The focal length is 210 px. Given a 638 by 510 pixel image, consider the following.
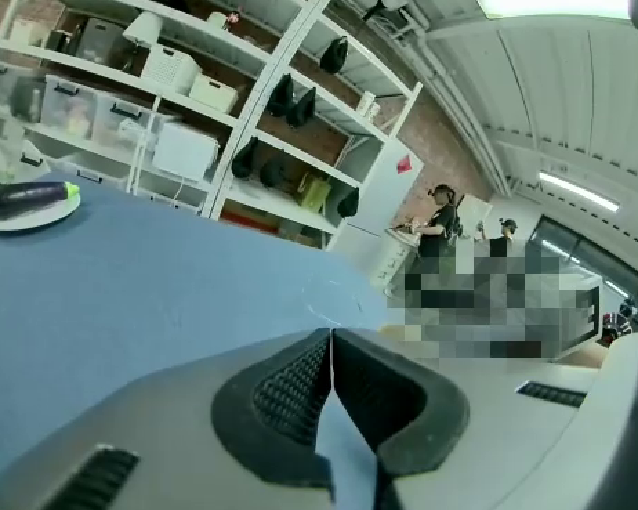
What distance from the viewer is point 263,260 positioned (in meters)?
0.410

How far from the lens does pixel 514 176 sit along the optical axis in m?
2.870

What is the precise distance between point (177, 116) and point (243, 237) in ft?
3.989

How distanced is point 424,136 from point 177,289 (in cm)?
283.5

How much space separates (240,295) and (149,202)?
281 mm

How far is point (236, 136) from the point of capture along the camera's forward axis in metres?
1.013

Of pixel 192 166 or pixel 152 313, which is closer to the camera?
pixel 152 313

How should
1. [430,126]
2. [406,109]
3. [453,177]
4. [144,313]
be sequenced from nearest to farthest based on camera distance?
[144,313] → [406,109] → [430,126] → [453,177]

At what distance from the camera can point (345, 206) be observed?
59.34 inches

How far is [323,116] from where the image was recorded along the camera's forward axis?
1.607m

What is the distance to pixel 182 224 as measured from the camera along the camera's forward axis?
35.7cm

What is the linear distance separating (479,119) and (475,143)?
1.465ft

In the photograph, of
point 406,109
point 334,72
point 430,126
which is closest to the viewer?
point 334,72

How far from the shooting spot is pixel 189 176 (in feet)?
3.232

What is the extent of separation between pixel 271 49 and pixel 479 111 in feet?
9.095

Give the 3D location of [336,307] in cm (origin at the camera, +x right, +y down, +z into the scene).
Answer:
(3.3, 10.4, 40.7)

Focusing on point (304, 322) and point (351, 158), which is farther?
point (351, 158)

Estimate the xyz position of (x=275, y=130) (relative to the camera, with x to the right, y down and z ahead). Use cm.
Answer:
(-38.2, -105.2, 156.3)

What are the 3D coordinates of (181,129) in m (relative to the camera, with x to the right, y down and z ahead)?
(-0.711, -0.616, 0.833)

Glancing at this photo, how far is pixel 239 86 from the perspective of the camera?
1.262 m

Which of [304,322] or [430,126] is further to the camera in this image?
[430,126]

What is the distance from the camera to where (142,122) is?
2.324 ft

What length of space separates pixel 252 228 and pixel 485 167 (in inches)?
148.13
